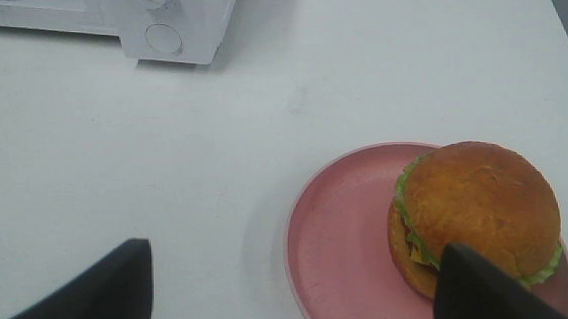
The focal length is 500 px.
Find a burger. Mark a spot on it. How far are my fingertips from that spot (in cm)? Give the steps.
Where the fingertips would meet: pixel (300, 276), depth ≈ 12.0 cm
Burger: pixel (477, 216), depth ≈ 30.7 cm
Ahead = object depth - fingertip depth = 30.7 - 12.0 = 18.7 cm
Right of the fingertips ≈ 10.8 cm
Down from the fingertips ≈ 1.2 cm
Straight-line distance = √(ahead² + right² + down²) = √(18.7² + 10.8² + 1.2²) = 21.6 cm
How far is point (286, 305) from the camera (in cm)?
37.1
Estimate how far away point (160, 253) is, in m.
0.396
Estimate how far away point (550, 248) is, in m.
0.302
